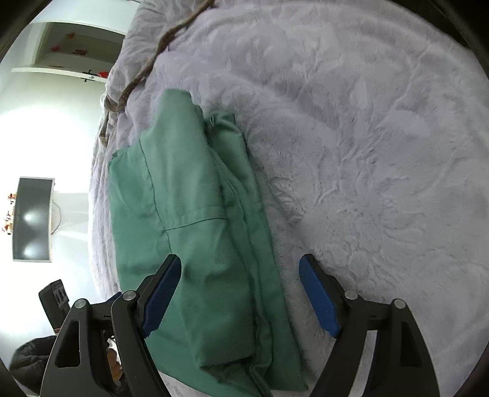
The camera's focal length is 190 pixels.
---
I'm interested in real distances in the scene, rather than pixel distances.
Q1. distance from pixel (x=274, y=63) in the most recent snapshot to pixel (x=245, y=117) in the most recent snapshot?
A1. Approx. 6.3 centimetres.

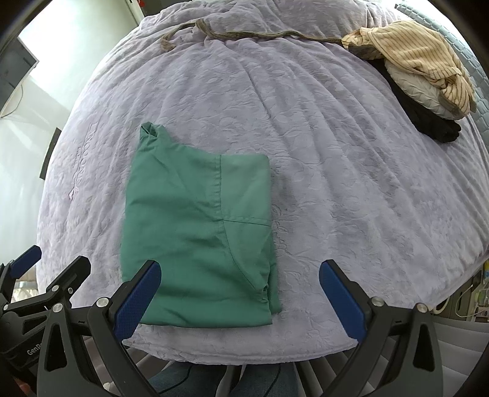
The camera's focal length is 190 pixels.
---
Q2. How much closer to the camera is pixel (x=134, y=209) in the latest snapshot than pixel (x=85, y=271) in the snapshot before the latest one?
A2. 78.8 centimetres.

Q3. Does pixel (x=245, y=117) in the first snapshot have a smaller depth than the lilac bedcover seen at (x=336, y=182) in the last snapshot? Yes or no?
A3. Yes.

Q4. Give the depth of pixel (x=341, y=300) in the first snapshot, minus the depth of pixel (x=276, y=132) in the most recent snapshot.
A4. -31.0 centimetres.

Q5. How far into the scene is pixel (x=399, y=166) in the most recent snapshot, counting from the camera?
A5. Approx. 33.3 centimetres.

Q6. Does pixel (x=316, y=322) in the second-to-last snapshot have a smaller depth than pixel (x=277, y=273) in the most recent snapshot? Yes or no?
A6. Yes.

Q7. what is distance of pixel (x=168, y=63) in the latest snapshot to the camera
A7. Approx. 47.3 centimetres.

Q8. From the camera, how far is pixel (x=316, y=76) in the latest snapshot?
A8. Approx. 41.2 centimetres.

